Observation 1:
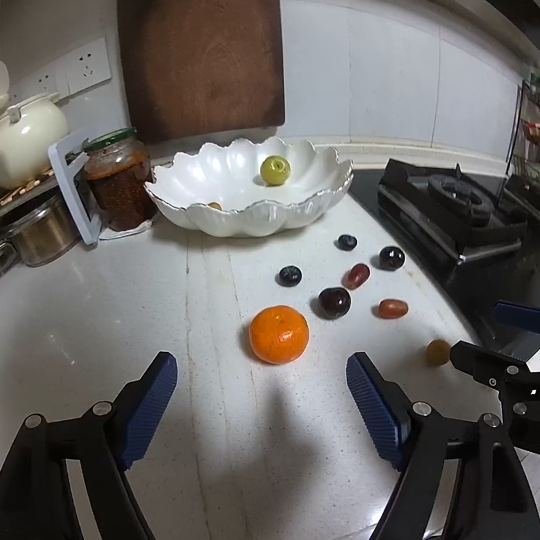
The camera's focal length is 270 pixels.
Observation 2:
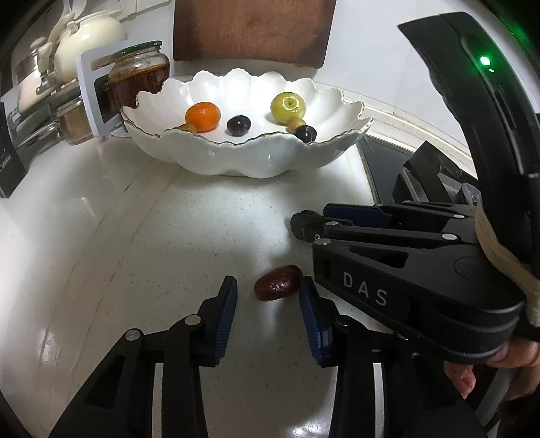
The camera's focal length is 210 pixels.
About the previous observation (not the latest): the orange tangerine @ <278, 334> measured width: 4.4 centimetres
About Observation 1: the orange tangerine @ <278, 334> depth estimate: 18.4 centimetres
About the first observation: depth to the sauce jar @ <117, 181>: 30.1 centimetres
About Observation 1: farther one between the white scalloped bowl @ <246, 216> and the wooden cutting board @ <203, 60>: the wooden cutting board
